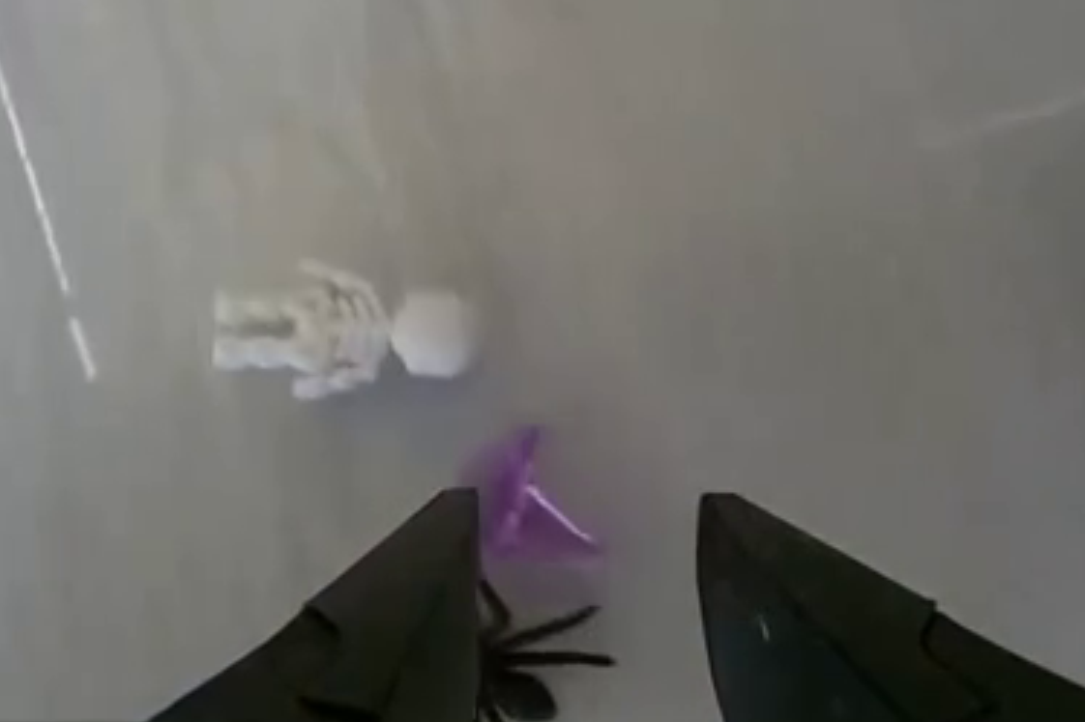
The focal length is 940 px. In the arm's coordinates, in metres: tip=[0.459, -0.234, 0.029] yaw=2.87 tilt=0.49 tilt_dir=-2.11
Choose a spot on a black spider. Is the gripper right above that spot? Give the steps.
Black spider: pixel (520, 688)
Spot straight below the gripper: (557, 525)
Gap right in the picture ≈ -0.004 m
Gap up in the picture ≈ -0.022 m
Picture right, in the arm's axes = (cos(yaw), sin(yaw)) = (cos(2.87), sin(2.87)) = (-0.963, 0.268)
Picture up, in the arm's axes = (-sin(yaw), cos(yaw)) = (-0.268, -0.963)
Move = gap right × picture right + gap up × picture up = -0.004 × (-0.963, 0.268) + (-0.022) × (-0.268, -0.963) = (0.010, 0.020) m
Target = tip + move = (0.459, -0.234) + (0.010, 0.020) = (0.469, -0.214) m
Length of the move = √(0.010² + 0.020²) = 0.022 m
Lined up (within 0.02 m)? 0.022 ≥ 0.02, so no
